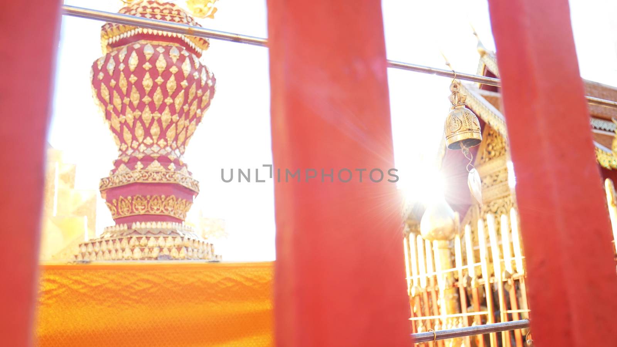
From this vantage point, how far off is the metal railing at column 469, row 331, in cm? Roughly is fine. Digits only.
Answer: 160
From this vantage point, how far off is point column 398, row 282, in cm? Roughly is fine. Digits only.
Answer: 105
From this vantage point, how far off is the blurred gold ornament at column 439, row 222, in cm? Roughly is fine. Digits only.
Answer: 309
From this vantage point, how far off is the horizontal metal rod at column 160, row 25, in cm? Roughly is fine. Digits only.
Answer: 168
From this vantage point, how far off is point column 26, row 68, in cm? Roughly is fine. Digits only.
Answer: 95
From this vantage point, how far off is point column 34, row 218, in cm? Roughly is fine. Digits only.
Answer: 94
